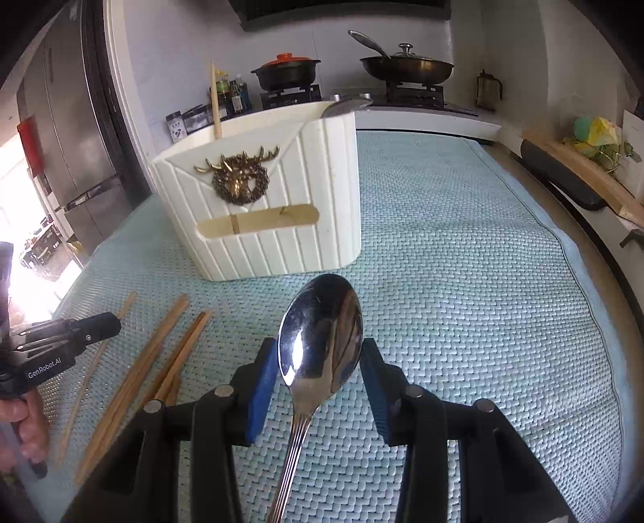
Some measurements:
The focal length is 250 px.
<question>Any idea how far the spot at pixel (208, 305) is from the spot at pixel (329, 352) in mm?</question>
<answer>146</answer>
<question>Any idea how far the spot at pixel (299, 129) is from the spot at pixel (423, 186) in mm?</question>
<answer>244</answer>
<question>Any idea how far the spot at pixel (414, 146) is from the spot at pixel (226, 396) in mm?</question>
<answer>529</answer>
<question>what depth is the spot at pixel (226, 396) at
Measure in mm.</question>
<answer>70</answer>
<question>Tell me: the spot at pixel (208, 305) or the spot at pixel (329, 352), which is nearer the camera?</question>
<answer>spot at pixel (329, 352)</answer>
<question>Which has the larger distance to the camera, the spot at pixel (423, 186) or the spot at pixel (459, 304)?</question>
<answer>spot at pixel (423, 186)</answer>
